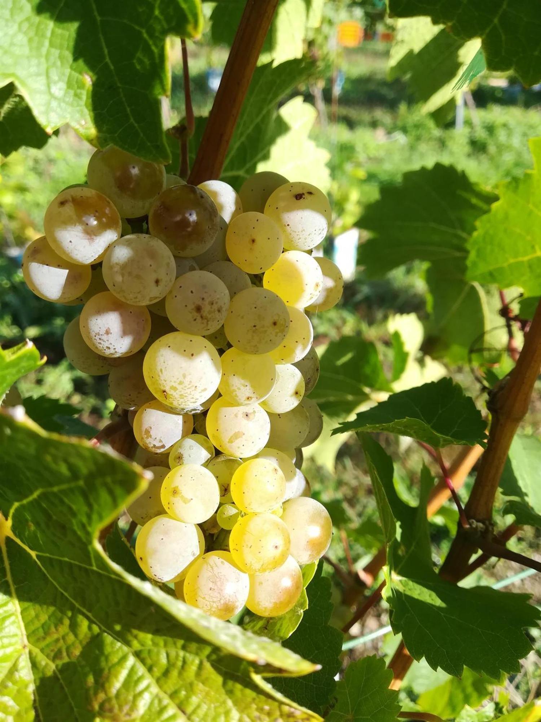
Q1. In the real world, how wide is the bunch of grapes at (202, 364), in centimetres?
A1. 6.0cm

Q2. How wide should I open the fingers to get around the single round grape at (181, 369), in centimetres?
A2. 1.6cm

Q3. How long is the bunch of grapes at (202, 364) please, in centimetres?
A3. 10.0cm

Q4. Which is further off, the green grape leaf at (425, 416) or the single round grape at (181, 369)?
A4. the green grape leaf

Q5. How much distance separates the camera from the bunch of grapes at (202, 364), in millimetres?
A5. 183mm

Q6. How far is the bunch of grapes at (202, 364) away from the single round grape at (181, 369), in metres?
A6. 0.005m

